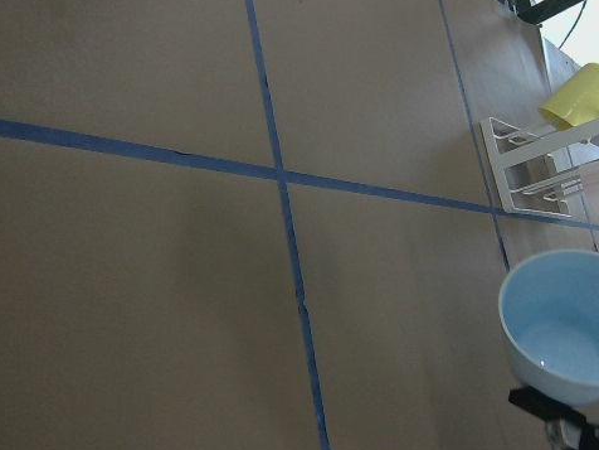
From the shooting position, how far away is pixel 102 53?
0.37 metres

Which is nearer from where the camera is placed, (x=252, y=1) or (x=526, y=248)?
(x=252, y=1)

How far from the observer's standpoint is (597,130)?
0.71 meters

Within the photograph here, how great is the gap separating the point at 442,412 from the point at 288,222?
0.24 metres

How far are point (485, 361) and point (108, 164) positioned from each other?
1.495 ft

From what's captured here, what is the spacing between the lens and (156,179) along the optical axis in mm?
372

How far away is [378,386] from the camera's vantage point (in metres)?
0.48

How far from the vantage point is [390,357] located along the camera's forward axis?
0.51 metres

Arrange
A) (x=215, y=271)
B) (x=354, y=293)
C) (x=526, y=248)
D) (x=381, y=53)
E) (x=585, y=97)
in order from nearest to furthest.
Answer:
1. (x=215, y=271)
2. (x=354, y=293)
3. (x=381, y=53)
4. (x=585, y=97)
5. (x=526, y=248)

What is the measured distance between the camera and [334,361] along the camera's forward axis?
0.45 meters

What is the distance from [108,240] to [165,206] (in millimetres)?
49

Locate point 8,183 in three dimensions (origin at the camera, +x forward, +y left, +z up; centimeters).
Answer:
(29.9, 15.2, 2.2)

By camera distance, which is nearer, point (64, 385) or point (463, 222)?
point (64, 385)

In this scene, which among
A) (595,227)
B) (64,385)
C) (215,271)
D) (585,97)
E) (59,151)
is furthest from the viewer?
(595,227)

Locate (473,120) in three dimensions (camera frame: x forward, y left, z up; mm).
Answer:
(793, -233, 140)

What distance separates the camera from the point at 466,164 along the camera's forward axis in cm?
73.4

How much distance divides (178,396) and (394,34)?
1.655 feet

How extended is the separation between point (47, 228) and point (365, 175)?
320mm

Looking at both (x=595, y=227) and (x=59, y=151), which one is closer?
(x=59, y=151)

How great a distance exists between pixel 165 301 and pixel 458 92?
56.4cm

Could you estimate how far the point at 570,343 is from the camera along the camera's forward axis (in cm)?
41.8

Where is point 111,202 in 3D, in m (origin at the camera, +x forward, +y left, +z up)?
(0.342, 0.111, 0.013)

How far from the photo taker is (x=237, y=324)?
39.0 centimetres
